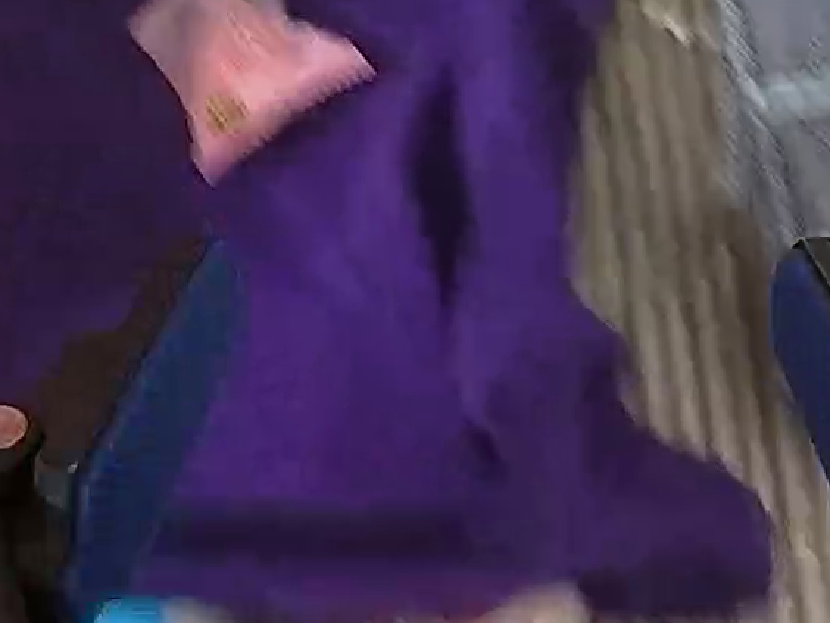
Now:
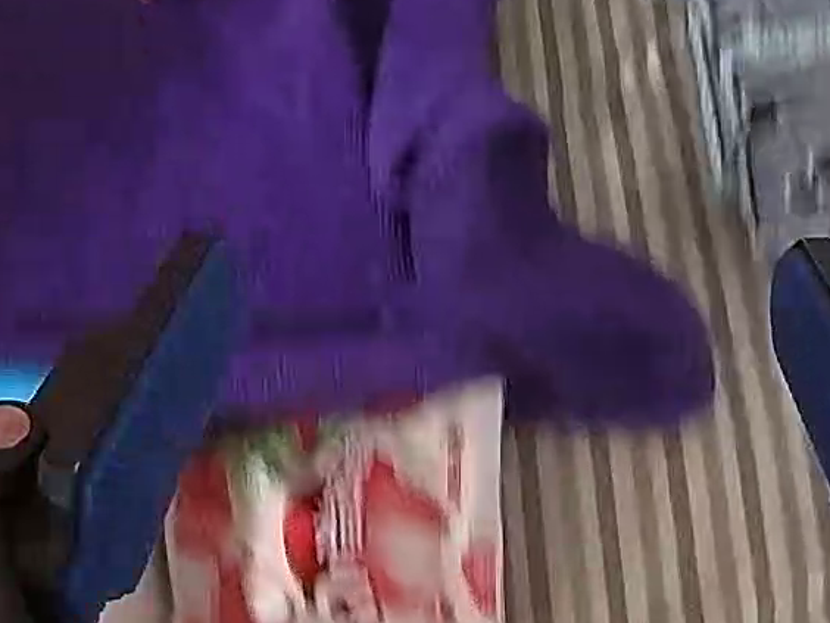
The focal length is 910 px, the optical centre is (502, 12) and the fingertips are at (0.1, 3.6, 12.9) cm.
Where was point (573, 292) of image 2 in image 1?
[642, 489]
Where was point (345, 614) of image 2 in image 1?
out of view
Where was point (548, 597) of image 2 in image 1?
out of view
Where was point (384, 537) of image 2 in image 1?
out of view
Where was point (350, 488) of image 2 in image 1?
out of view
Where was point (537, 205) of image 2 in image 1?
[609, 403]
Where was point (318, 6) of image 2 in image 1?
[391, 203]
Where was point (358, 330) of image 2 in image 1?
[436, 527]
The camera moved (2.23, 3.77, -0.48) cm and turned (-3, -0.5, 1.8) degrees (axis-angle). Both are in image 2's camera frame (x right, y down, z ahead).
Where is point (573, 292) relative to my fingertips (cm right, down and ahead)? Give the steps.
Same point in image 1: (642, 489)
Lens distortion: too large to triangulate
Depth ≈ 17.5 cm
Right of the camera ≈ 1.4 cm
Down from the camera ≈ 5.6 cm
From the fingertips = (right, down, depth) − fingertips = (1.4, 5.6, 17.5) − (0.1, 3.6, 12.9) = (1.3, 2.0, 4.6) cm
Between the fingers? no
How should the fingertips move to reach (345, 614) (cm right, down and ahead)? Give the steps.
Same point in image 1: out of view, so can't triangulate
Depth ≈ 14.4 cm
Right of the camera ≈ -3.0 cm
Down from the camera ≈ 11.5 cm
From the fingertips = (right, down, depth) − fingertips = (-3.0, 11.5, 14.4) − (0.1, 3.6, 12.9) = (-3.1, 7.9, 1.5) cm
Between the fingers? no
